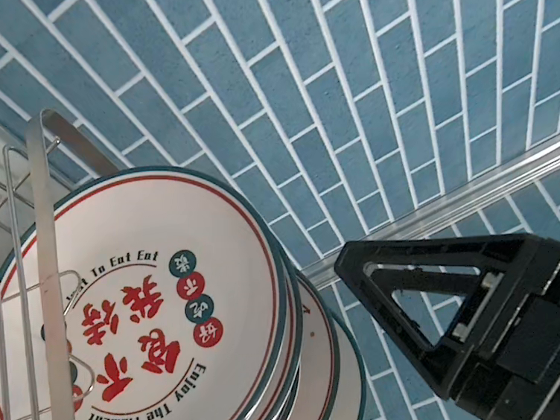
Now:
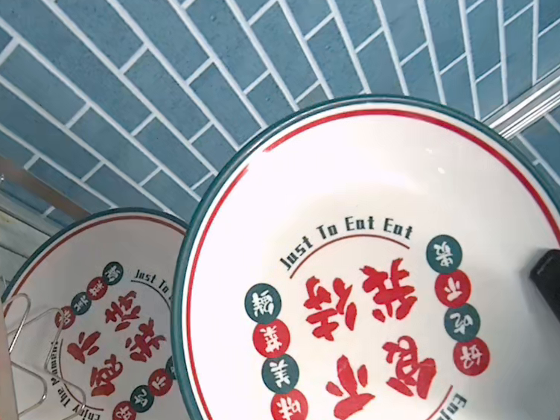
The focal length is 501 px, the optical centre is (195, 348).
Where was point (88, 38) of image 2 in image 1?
[155, 1]
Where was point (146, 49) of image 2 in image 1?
[212, 22]
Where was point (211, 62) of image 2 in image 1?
[275, 48]
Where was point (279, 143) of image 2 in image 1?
moved
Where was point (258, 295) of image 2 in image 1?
moved
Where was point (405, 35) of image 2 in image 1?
[476, 46]
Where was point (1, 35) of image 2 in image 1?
out of view
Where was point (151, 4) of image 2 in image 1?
out of view
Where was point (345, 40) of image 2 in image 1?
[415, 43]
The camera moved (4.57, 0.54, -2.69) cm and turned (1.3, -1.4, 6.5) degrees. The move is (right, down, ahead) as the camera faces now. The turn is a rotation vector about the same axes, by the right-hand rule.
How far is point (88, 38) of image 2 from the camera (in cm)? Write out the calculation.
Same point in image 1: (155, 1)
Lens distortion: small, but non-square pixels can throw off triangulation
Depth by eye: about 47.6 cm
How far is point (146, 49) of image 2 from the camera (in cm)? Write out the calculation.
Same point in image 1: (212, 22)
Lens distortion: small, but non-square pixels can throw off triangulation
Depth by eye: about 50.2 cm
